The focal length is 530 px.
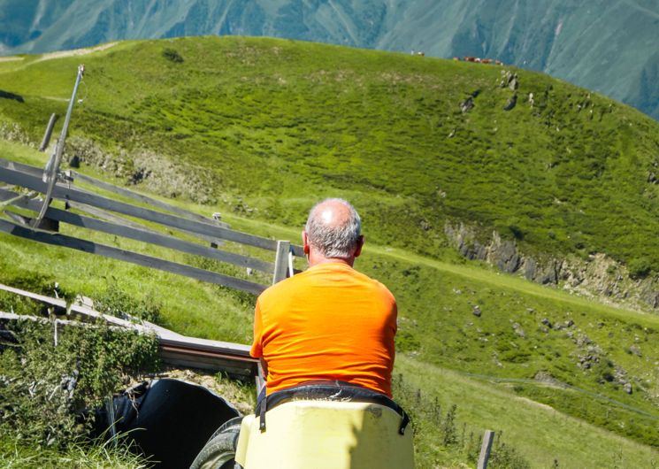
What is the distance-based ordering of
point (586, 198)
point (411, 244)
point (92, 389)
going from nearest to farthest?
point (92, 389), point (411, 244), point (586, 198)

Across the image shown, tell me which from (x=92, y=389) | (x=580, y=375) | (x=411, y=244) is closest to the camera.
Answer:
(x=92, y=389)

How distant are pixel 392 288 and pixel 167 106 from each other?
40.3 m

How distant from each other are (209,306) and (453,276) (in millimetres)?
36206

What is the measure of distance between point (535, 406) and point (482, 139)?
55.4 m

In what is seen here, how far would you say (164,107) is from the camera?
6438 cm

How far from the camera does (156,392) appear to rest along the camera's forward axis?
7.30 metres

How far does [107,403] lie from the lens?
6605mm

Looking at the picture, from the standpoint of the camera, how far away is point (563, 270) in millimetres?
63438

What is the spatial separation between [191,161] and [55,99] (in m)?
14.0

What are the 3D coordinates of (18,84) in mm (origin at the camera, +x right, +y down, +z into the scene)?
(-32819, -15804, 56312)

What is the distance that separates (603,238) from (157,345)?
2795 inches

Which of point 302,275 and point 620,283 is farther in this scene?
point 620,283

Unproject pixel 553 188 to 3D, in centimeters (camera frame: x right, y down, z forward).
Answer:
(3068, -637, 7325)

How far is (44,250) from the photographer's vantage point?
995 cm

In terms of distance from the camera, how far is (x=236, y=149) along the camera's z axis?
61.9 m

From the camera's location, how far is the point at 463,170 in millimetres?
72438

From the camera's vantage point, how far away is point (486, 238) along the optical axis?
6247 centimetres

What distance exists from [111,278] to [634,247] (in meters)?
70.9

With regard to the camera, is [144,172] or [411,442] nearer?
[411,442]

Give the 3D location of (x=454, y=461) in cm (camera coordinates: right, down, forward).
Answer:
(253, 461, 1085)

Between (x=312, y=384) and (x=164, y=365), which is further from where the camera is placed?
(x=164, y=365)

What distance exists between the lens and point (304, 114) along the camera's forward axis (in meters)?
74.4
